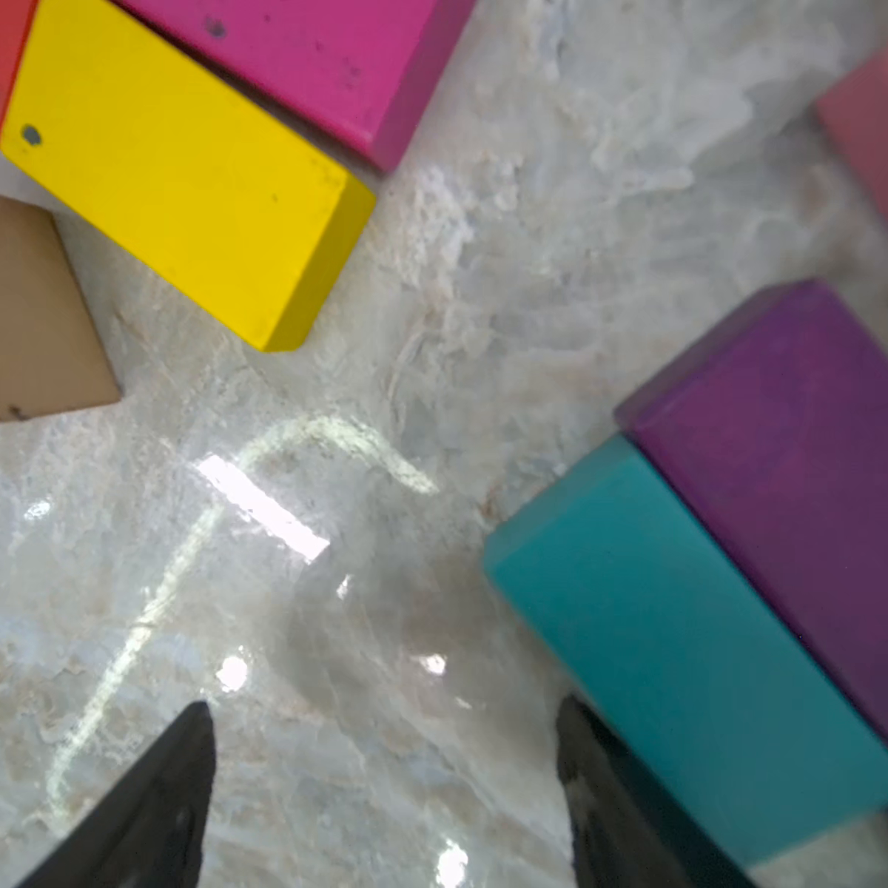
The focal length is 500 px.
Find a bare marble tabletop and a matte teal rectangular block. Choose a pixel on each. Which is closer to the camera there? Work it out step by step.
Bare marble tabletop: pixel (21, 584), depth ≈ 12.6 cm
Matte teal rectangular block: pixel (683, 645), depth ≈ 7.4 cm
Depths: 7.4 < 12.6
Answer: matte teal rectangular block
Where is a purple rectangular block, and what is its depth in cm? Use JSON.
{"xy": [852, 492], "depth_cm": 6.7}
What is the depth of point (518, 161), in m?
0.08
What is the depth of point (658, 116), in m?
0.08
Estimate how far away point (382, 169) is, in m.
0.08
